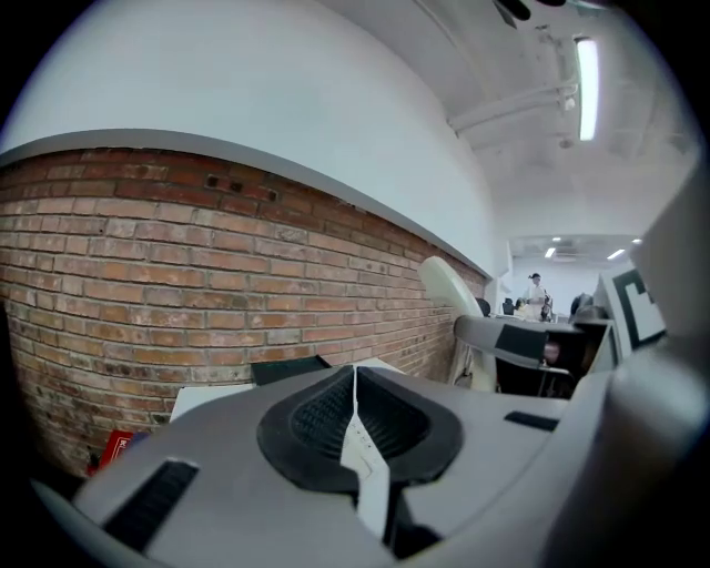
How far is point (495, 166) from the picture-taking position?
192.9 centimetres

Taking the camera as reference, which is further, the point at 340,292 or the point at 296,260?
the point at 340,292

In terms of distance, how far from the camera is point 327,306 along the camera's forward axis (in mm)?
639

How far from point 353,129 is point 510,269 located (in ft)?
11.21

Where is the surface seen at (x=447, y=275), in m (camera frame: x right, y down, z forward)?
(0.100, -0.009, 0.169)

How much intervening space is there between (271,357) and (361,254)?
539mm

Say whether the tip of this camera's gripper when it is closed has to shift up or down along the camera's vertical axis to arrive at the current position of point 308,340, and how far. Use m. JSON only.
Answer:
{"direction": "down", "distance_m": 0.156}

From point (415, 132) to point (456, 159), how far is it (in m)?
0.77

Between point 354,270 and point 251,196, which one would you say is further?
point 354,270

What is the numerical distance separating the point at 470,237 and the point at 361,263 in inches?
49.15

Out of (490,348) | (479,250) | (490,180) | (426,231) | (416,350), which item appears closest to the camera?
(490,348)

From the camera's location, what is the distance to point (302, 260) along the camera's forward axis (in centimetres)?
57.1

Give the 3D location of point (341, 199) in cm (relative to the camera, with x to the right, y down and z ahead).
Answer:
(-6.0, -35.4, 65.2)

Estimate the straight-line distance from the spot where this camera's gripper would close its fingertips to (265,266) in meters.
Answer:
0.50

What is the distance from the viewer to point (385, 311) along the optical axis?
2.756 ft

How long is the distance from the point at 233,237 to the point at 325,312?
408 millimetres

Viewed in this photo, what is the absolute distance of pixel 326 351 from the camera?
0.64 metres

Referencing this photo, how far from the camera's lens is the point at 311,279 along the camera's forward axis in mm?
594

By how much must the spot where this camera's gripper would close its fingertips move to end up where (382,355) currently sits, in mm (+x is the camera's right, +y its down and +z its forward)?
(134, 328, 734)

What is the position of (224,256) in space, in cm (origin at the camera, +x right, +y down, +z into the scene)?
(-38.6, -8.1, 41.9)

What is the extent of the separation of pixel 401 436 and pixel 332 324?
607mm

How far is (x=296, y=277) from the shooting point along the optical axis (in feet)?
1.84

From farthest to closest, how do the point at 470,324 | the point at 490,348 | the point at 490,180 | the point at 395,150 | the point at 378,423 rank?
the point at 490,180, the point at 395,150, the point at 470,324, the point at 490,348, the point at 378,423

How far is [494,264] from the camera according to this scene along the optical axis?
2263 millimetres

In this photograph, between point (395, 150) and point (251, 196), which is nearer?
point (251, 196)

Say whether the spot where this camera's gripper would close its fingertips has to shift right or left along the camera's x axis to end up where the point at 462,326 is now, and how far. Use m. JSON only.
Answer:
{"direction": "right", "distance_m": 0.087}

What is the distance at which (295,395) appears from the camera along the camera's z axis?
70 mm
